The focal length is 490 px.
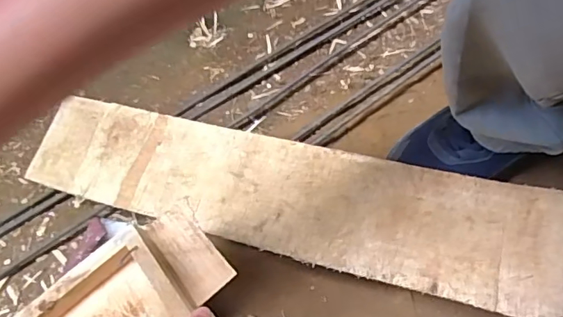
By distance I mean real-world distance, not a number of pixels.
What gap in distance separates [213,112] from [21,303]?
337 mm

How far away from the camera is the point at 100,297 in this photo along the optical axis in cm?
46.9

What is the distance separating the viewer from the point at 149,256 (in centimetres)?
43.8

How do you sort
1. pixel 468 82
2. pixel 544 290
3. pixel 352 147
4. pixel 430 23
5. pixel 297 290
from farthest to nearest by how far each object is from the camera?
1. pixel 430 23
2. pixel 352 147
3. pixel 297 290
4. pixel 544 290
5. pixel 468 82

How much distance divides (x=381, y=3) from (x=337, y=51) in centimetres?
9.9

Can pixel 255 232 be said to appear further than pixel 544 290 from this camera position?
Yes

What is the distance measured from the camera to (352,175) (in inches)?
21.54

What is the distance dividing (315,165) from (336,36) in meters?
0.23

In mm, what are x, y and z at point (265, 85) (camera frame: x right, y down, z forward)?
(-22, -102, 684)

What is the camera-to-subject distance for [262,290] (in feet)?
1.81

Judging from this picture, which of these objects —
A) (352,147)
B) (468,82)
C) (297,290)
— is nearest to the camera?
(468,82)

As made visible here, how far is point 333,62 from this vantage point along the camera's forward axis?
68.6 cm

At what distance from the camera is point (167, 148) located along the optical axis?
63.7 cm

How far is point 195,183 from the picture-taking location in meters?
0.60

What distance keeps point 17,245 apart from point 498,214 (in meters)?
0.59

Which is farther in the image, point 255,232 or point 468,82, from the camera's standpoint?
point 255,232

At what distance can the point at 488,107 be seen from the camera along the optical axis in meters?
0.44

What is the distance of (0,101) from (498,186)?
446 mm

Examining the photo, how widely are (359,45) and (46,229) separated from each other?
0.49m

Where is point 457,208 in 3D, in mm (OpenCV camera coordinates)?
(181, 51, 494)

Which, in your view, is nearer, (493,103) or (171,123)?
(493,103)

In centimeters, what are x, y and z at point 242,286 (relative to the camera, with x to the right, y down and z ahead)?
(-4.4, 14.4, 55.6)

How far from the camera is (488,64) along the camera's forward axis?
37.4cm
